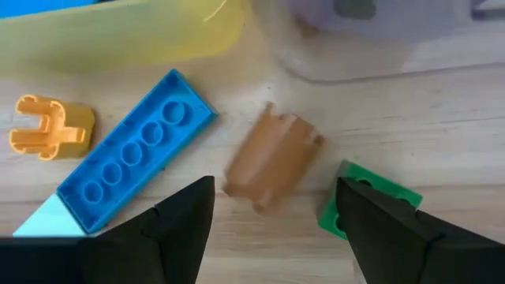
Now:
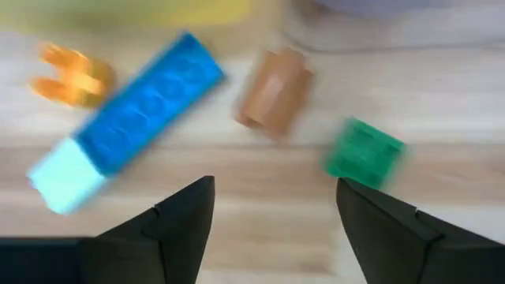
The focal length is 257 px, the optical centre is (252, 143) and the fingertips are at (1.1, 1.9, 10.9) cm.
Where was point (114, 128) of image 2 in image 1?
[97, 179]
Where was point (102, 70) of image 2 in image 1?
[86, 117]
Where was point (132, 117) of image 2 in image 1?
[117, 166]
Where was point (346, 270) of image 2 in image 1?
out of view
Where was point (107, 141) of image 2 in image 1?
[90, 195]
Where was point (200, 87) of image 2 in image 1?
[190, 130]
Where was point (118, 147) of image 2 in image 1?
[103, 201]
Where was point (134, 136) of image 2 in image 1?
[119, 187]
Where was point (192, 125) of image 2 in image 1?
[184, 170]
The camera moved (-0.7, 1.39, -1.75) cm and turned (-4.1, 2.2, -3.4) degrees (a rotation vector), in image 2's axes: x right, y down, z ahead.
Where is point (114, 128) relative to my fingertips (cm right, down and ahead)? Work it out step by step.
Match in image 1: (97, 179)
Lens distortion: small
Without the rotation = (97, 179) rotated by (4.1, -2.2, 3.4) degrees = (83, 151)
Disparity in x = 83 - 114 = -31 px
Pixels from centre = 83 - 252 = -169 px
Depth = (focal length * move right - pixels from centre * move ahead) / disparity = (257 * (-0.7) - (-169) * (-1.75)) / (-31) = (-179.9 - 295.75) / (-31) = -475.65 / (-31) = 15.3 cm
Right of the camera = (x - centre x) * depth / focal length = (114 - 252) * 15.3 / 257 = -8.2 cm
Down from the camera = (y - centre y) * depth / focal length = (128 - 143) * 15.3 / 257 = -0.9 cm
From the fingertips = (right, down, depth) - fingertips = (-8.2, -0.9, 15.3) - (1.1, 1.9, 10.9) = (-9.3, -2.8, 4.4) cm
Between the fingers? no
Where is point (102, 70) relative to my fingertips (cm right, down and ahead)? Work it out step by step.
Match in image 1: (86, 117)
Lens distortion: small
Without the rotation = (86, 117) rotated by (4.1, -2.2, 3.4) degrees = (72, 87)
Disparity in x = 72 - 102 = -30 px
Pixels from centre = 72 - 252 = -180 px
Depth = (focal length * move right - pixels from centre * move ahead) / disparity = (257 * (-0.7) - (-180) * (-1.75)) / (-30) = (-179.9 - 315) / (-30) = -494.9 / (-30) = 16.5 cm
Right of the camera = (x - centre x) * depth / focal length = (102 - 252) * 16.5 / 257 = -9.6 cm
Down from the camera = (y - centre y) * depth / focal length = (70 - 143) * 16.5 / 257 = -4.7 cm
From the fingertips = (right, down, depth) - fingertips = (-9.6, -4.7, 16.5) - (1.1, 1.9, 10.9) = (-10.7, -6.6, 5.6) cm
Between the fingers? no
